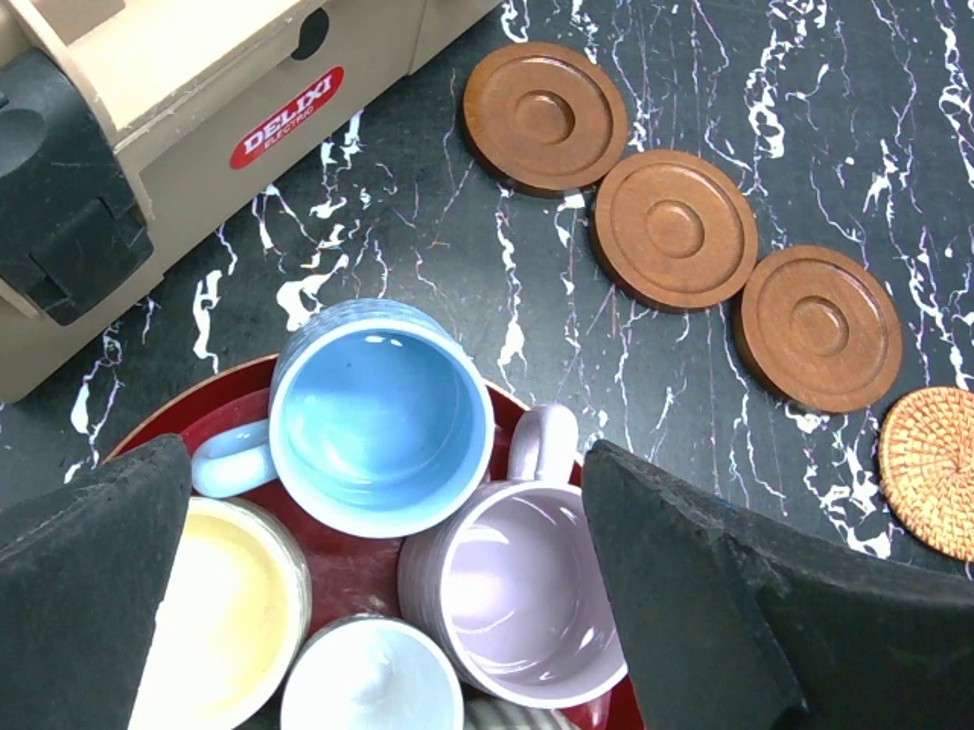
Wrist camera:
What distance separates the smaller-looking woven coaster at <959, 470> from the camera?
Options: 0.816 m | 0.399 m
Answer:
0.399 m
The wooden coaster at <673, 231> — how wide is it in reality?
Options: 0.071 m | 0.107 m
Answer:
0.107 m
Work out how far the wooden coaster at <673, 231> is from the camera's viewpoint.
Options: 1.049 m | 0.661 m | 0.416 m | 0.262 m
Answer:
0.416 m
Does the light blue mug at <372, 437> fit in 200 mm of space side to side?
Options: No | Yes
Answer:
Yes
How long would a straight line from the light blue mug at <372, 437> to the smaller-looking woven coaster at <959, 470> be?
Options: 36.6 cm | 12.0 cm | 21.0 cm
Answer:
36.6 cm
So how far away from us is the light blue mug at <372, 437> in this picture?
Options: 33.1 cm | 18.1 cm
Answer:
33.1 cm
